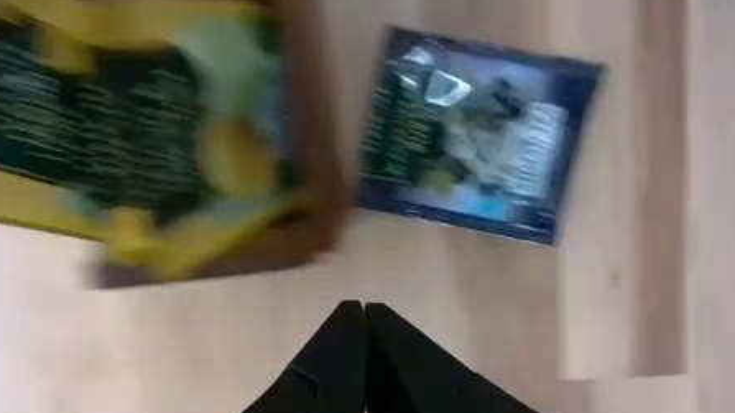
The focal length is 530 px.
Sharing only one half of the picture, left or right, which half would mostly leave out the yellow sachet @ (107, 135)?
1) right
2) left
1

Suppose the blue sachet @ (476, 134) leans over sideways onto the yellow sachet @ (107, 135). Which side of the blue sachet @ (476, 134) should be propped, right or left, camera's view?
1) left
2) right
1

